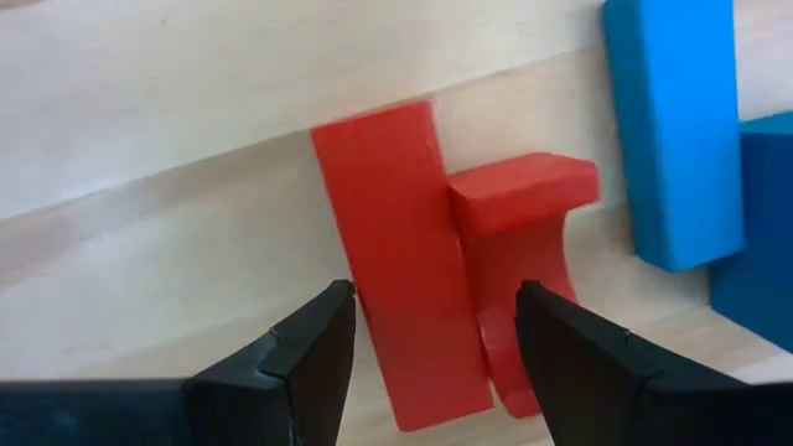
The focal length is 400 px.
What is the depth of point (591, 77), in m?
0.109
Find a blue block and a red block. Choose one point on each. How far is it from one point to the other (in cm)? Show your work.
Blue block: at (670, 36), depth ~ 9.4 cm
Red block: at (378, 154), depth ~ 9.1 cm
Gap in the image plane ~ 7.5 cm
Depth gap = 9.4 - 9.1 = 0.3 cm
Distance = sqrt(gap in the image plane**2 + depth gap**2) = sqrt(7.5**2 + 0.3**2) = 7.5 cm
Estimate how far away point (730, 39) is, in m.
0.095
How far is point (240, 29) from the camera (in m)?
0.097
